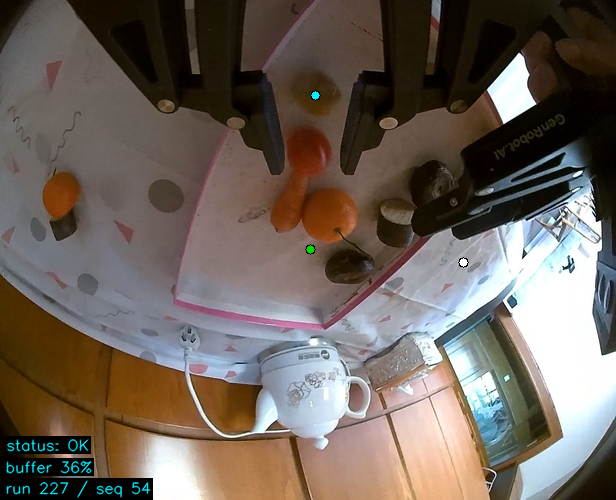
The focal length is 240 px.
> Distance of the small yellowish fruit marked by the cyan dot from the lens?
Approx. 4.9 inches.
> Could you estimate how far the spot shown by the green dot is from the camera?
Approx. 8.7 inches.
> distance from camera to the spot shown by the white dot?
Approx. 12.8 inches.
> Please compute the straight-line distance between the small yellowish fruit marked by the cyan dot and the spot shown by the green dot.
Approx. 5.4 inches.
